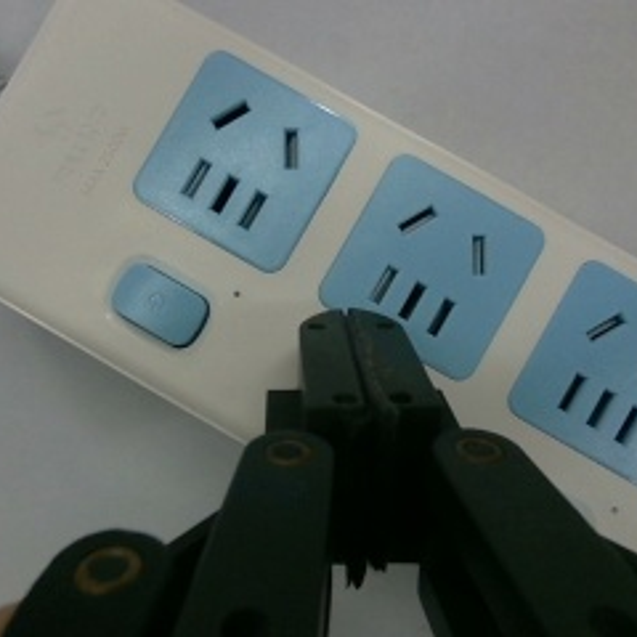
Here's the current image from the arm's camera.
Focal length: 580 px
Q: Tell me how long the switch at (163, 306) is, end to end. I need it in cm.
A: approximately 1.9 cm
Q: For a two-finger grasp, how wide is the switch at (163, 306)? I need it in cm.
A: approximately 1.2 cm
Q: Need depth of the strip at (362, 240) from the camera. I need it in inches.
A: approximately 4.7 in
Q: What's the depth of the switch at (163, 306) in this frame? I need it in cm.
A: approximately 11.5 cm
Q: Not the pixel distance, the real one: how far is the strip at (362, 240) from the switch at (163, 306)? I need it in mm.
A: approximately 43 mm
